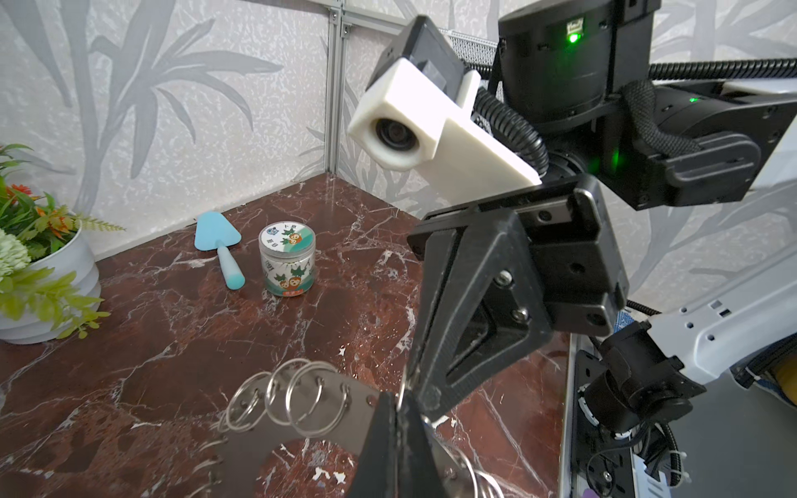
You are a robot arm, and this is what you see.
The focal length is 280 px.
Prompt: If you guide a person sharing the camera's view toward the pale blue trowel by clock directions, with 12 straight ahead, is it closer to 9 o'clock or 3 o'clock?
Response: 9 o'clock

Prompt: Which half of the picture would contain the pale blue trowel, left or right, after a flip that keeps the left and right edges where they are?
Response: Left

